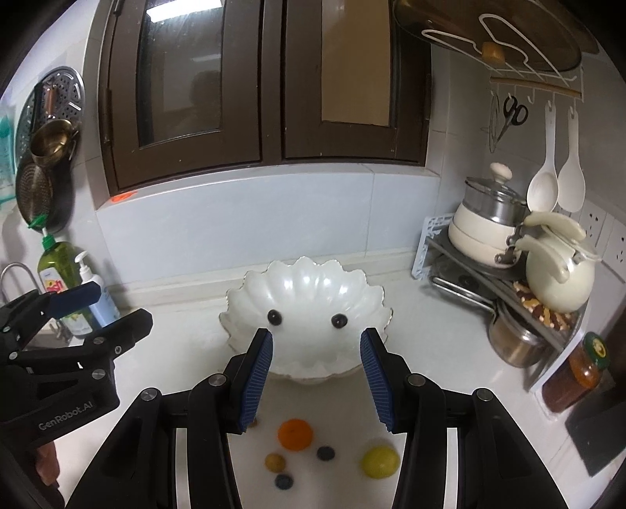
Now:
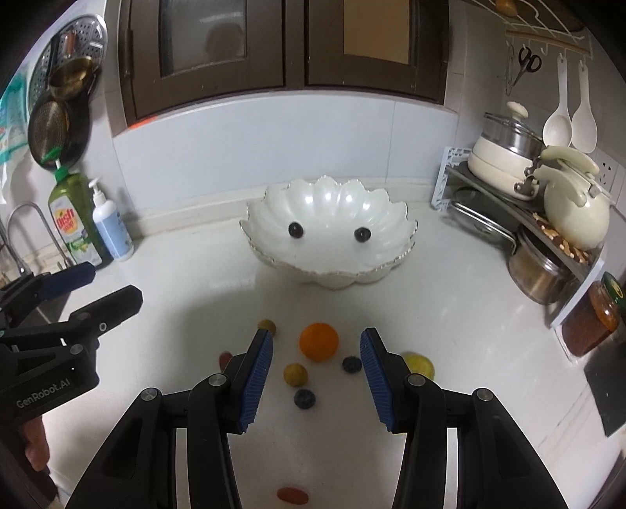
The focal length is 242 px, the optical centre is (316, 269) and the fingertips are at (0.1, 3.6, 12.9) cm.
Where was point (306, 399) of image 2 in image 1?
[285, 482]
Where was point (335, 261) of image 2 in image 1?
[312, 353]
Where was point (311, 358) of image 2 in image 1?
[289, 449]
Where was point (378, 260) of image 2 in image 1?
[353, 350]
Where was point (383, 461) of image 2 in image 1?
out of view
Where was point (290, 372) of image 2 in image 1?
[270, 461]
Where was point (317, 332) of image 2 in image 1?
[294, 427]
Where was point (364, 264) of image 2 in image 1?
[340, 354]
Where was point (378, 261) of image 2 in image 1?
[353, 352]
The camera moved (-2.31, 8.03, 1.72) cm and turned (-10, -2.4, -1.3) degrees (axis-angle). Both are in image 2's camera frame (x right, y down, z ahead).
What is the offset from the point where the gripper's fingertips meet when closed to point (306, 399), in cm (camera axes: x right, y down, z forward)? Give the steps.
In image 1: (285, 482)
Lens distortion: too large to triangulate
Depth by eye ≈ 22.5 cm
Right of the camera ≈ -1.0 cm
Down from the camera ≈ 13.4 cm
From the fingertips = (right, down, depth) - fingertips = (-1.0, 13.4, 22.5) - (0.1, 3.6, 12.9) = (-1.1, 9.8, 9.6) cm
If I closed now, would that point be between the fingertips? no
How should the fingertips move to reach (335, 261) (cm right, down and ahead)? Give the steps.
In image 1: (312, 353)
Lens distortion: small
Corrected for the turn = (312, 353) rotated by (10, 2.4, 1.3) degrees = (321, 308)
Shift in y = 308 - 261 = 47 px
Pixels from centre = 308 - 269 = 39 px
Depth = (focal length × move down - pixels from centre × move ahead) / shift = (242 × 8.03 - 39 × 1.72) / 47 = (1943.26 - 67.08) / 47 = 1876.18 / 47 = 39.9 cm
Right of the camera = (x - centre x) × depth / focal length = (335 - 316) × 39.9 / 242 = 3.1 cm
Down from the camera = (y - centre y) × depth / focal length = (261 - 269) × 39.9 / 242 = -1.3 cm
From the fingertips = (right, down, depth) - fingertips = (3.1, -1.3, 39.9) - (0.1, 3.6, 12.9) = (3.0, -4.9, 27.0) cm
If I closed now, would that point be between the fingertips? no
